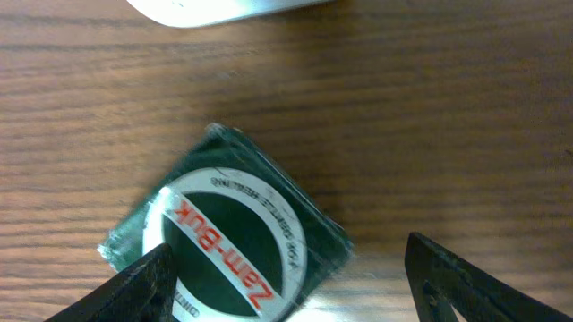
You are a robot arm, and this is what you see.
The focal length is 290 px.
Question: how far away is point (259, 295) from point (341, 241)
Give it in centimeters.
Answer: 3.2 centimeters or so.

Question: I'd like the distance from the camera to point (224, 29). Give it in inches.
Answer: I'd estimate 4.8 inches.

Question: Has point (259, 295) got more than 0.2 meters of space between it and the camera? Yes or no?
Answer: No

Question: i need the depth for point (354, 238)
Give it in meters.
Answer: 0.115 meters or so.

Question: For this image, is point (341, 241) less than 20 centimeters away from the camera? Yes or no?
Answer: Yes

